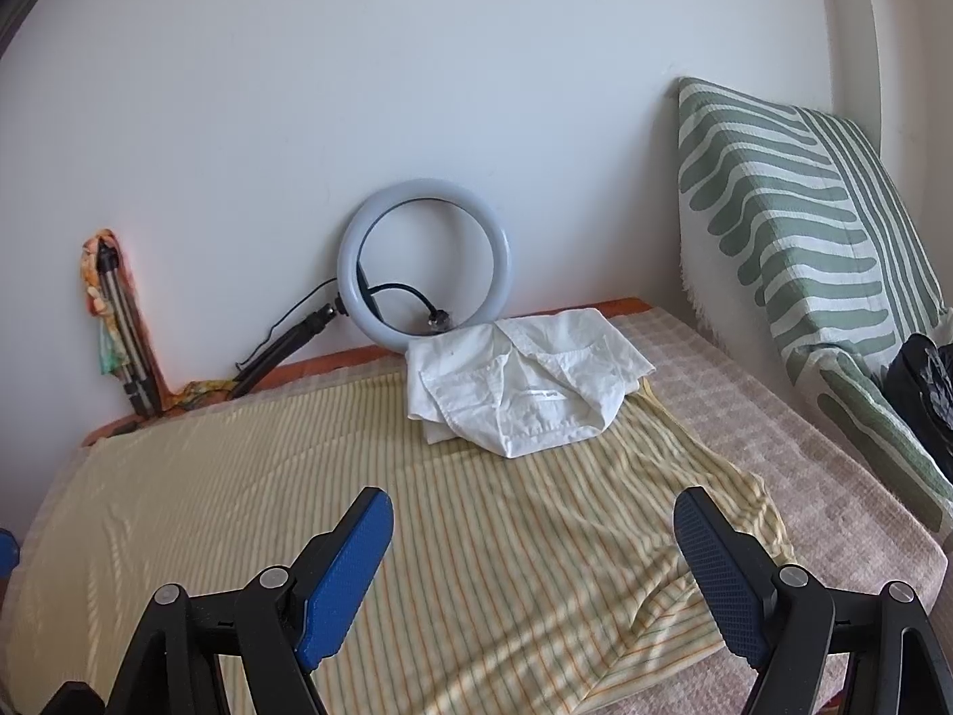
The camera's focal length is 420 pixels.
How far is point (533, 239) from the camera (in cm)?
60.8
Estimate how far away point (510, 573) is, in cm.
27.4
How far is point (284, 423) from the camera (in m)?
0.42
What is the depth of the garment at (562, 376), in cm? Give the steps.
True size ≈ 26.3 cm
Edges: (407, 409), (646, 359)
Size in pixels = √((646 - 407)² + (409 - 359)²) = 244 px
Depth = focal length · true size / size in pixels = 420 · 26.3 / 244 = 45.3 cm
